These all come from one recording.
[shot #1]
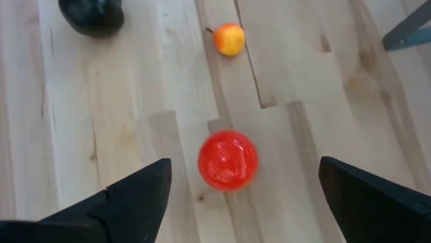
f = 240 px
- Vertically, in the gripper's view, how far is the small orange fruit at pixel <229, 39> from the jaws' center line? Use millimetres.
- 55 millimetres up in the tool frame.
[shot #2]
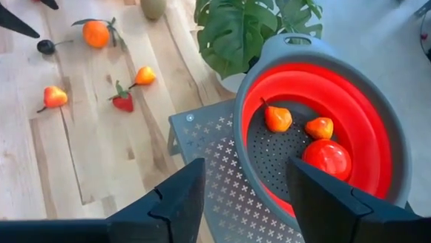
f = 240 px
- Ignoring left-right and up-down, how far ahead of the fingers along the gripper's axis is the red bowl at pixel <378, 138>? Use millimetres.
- About 166 millimetres along the axis.
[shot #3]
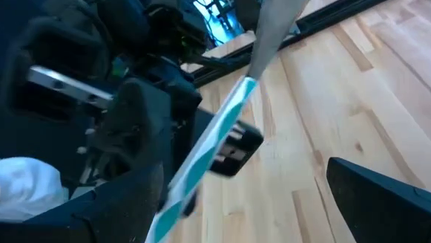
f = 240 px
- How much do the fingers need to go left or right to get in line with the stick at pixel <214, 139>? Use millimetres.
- 17 millimetres to the left.
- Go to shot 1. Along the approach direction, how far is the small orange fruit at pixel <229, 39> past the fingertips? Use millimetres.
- 156 millimetres.
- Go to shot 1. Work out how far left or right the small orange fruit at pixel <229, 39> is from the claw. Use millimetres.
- 10 millimetres to the left or so.
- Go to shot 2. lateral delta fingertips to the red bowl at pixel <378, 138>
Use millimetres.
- 166 millimetres to the right or so.
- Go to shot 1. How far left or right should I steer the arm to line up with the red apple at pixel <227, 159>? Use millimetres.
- My estimate is 11 millimetres to the left.
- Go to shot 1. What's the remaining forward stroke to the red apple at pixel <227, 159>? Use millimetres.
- Roughly 88 millimetres ahead of the tips.
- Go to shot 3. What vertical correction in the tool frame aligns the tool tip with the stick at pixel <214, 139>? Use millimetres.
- 13 millimetres up in the tool frame.
